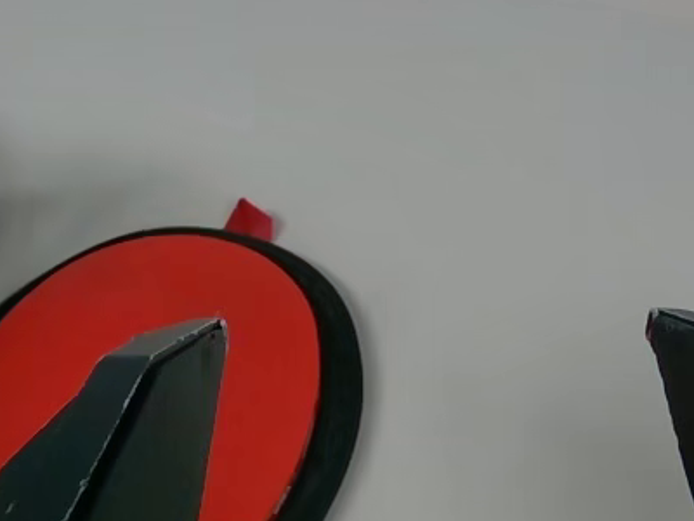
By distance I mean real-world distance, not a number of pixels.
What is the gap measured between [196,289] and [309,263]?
52 mm

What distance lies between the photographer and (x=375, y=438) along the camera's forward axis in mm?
273

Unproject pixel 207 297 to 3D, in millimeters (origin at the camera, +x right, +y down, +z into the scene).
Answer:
(-62, 17, 303)

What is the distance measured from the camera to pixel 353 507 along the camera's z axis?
257mm

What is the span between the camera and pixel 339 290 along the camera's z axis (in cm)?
32.1

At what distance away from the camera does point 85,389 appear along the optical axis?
0.072m

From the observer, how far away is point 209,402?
9.5 centimetres

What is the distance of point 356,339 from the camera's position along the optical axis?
0.965ft

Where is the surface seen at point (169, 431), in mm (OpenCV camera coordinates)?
(-20, 19, 77)

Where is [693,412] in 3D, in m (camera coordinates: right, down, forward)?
(0.046, 0.020, 0.089)

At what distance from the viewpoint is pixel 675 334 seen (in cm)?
9.3

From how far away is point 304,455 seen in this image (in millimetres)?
260

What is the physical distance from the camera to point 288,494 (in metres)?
0.253
